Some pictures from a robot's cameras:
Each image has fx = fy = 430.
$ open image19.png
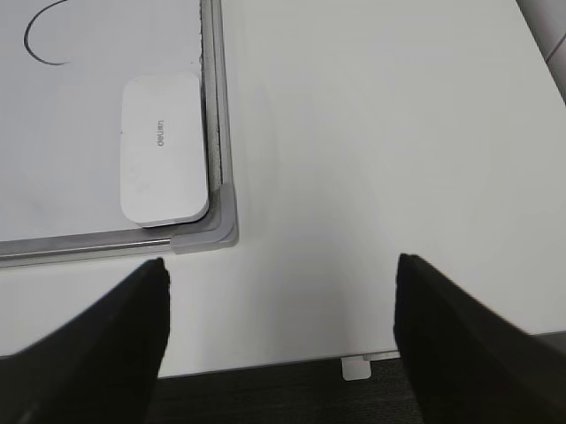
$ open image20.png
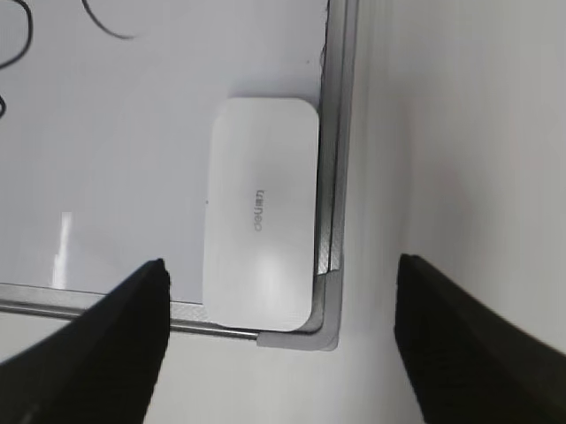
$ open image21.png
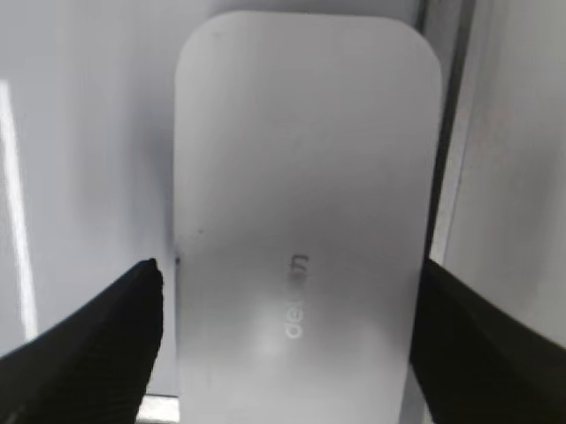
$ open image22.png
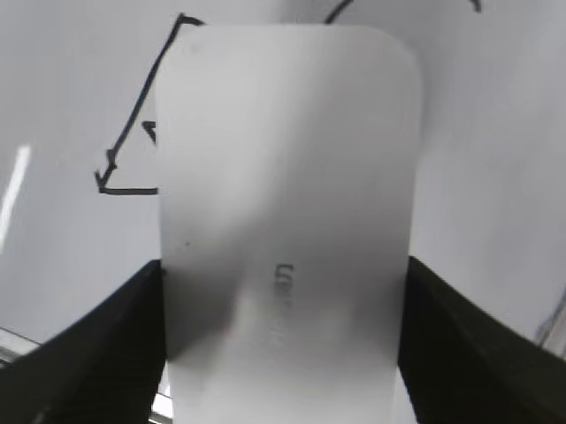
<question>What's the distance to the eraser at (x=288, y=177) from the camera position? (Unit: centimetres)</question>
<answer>Looks like 9.6 cm.</answer>
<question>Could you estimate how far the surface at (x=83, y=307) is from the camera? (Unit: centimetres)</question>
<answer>The surface at (x=83, y=307) sits about 25.2 cm away.</answer>
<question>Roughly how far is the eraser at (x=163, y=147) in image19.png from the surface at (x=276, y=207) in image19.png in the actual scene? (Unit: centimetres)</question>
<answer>Around 9.6 cm.</answer>
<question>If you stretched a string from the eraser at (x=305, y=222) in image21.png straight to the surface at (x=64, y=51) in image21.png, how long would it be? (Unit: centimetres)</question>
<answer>Looks like 9.3 cm.</answer>
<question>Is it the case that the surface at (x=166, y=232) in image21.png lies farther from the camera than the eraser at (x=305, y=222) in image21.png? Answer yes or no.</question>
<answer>yes</answer>
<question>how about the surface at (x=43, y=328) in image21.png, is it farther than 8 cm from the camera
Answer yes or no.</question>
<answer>yes</answer>
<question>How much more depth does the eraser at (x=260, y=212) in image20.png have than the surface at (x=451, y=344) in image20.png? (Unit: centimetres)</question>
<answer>Estimated 15.4 cm.</answer>
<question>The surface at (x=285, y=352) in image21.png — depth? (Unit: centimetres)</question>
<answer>11.7 cm from the camera.</answer>
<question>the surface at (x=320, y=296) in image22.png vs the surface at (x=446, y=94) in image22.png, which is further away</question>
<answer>The surface at (x=446, y=94) in image22.png, I'd say.</answer>
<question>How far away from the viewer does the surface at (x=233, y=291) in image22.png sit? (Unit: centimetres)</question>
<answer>Somewhere near 10.1 cm.</answer>
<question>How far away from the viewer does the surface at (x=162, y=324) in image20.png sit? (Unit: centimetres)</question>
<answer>11.1 cm from the camera.</answer>
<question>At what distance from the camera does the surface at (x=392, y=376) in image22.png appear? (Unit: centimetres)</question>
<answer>The camera is 10.6 cm from the surface at (x=392, y=376) in image22.png.</answer>
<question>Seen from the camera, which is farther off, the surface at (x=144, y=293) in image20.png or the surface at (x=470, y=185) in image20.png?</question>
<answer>The surface at (x=470, y=185) in image20.png.</answer>
